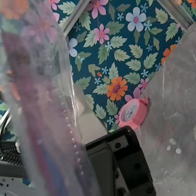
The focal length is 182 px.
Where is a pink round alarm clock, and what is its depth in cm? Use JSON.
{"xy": [131, 113], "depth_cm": 65.4}
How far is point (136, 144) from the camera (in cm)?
17.4
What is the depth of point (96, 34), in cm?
72.8
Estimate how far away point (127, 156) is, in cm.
17.3
